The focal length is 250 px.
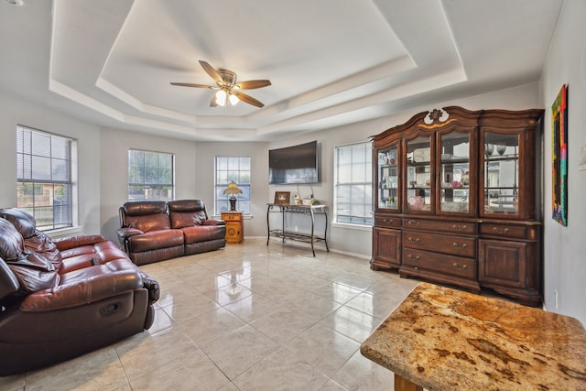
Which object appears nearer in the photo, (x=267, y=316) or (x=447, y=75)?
(x=267, y=316)

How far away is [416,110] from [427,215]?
1.65 meters

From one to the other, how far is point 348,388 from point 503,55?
3153 millimetres

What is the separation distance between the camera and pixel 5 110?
3.32 m

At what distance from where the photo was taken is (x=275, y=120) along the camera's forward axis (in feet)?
16.2

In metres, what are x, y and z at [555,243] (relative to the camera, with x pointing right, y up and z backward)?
(2.21, -0.40, -2.09)

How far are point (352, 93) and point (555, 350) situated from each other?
11.1 ft

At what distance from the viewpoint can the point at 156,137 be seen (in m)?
5.64

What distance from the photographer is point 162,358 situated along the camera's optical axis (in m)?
1.84

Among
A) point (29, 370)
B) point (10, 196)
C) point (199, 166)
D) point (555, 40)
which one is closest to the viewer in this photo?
point (29, 370)

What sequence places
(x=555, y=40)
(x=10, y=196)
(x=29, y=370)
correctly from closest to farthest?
(x=29, y=370) → (x=555, y=40) → (x=10, y=196)

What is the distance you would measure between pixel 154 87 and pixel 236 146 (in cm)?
272

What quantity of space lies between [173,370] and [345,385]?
1.17 m

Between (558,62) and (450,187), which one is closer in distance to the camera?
(558,62)

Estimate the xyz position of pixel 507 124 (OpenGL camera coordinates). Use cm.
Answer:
(243, 80, -281)

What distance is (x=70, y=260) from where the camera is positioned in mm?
2832

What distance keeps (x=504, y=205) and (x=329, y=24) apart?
9.13 ft

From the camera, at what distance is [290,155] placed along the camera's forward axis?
5445 mm

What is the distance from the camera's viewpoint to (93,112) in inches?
159

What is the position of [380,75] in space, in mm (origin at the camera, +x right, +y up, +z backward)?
(1073, 1471, -3047)

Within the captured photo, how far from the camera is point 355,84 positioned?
3.30 m

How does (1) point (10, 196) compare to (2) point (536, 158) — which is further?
(1) point (10, 196)

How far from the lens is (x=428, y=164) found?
337 centimetres
